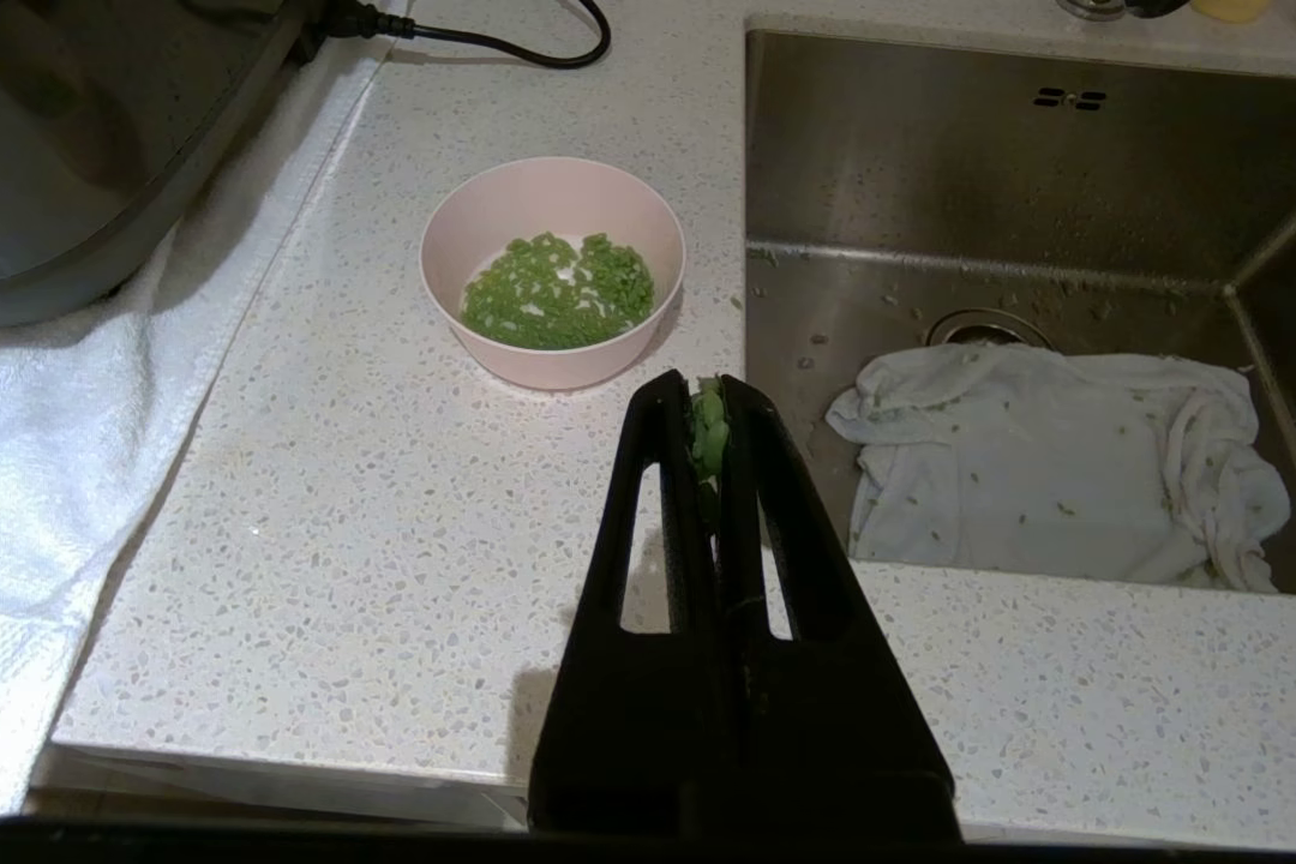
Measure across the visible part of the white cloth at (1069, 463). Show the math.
Physical span ≈ 30.7 cm
Edges: (863, 447), (1280, 480)
Span in pixels = √((1280 - 863)² + (480 - 447)²) = 418 px
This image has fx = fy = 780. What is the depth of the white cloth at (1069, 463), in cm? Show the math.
Depth = focal length · physical span / span in pixels = 780 · 30.7 / 418 = 57.3 cm
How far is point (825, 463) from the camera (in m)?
0.568
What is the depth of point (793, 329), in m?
0.621
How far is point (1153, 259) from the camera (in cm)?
63.5
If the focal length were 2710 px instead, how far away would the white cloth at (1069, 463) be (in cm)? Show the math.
Depth = focal length · physical span / span in pixels = 2710 · 30.7 / 418 = 199.0 cm
